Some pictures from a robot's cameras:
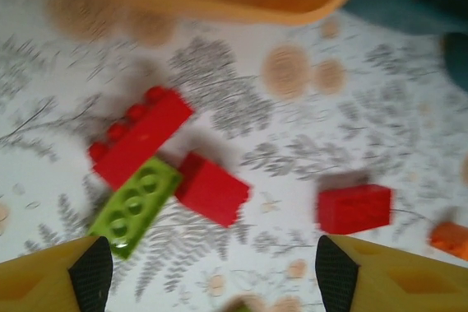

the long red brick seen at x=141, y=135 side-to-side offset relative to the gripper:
Left: 3.8 centimeters
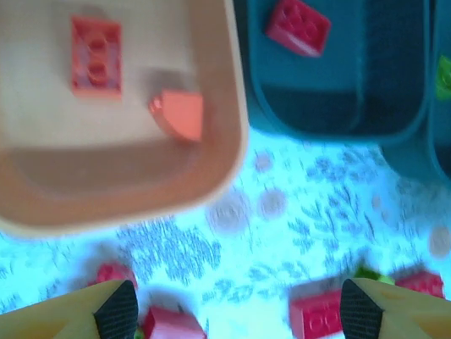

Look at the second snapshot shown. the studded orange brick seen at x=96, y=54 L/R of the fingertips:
Left
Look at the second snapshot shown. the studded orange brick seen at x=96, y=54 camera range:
21.7 centimeters
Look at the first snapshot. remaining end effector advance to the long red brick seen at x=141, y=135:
8.8 centimeters
